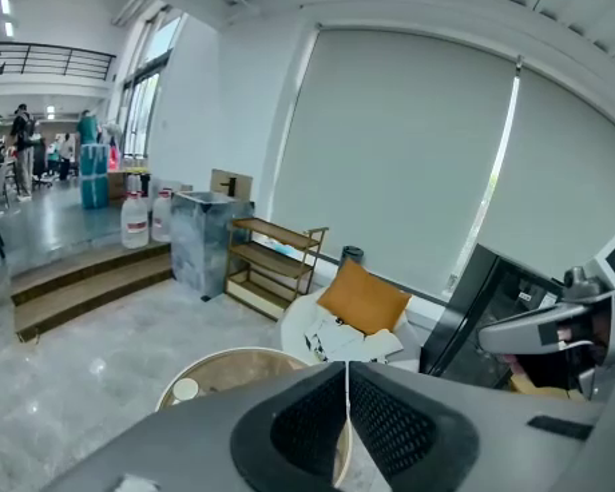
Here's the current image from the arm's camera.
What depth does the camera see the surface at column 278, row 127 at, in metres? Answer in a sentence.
In camera coordinates, the surface at column 278, row 127 has a depth of 1.689 metres.
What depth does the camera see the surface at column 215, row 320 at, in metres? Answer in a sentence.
In camera coordinates, the surface at column 215, row 320 has a depth of 1.430 metres.
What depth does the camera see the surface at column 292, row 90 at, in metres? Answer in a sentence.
In camera coordinates, the surface at column 292, row 90 has a depth of 1.610 metres.
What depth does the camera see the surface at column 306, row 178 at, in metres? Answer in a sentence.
In camera coordinates, the surface at column 306, row 178 has a depth of 1.764 metres.
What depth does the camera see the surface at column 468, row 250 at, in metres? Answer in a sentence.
In camera coordinates, the surface at column 468, row 250 has a depth of 1.240 metres.
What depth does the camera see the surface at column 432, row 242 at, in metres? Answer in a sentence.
In camera coordinates, the surface at column 432, row 242 has a depth of 1.369 metres.
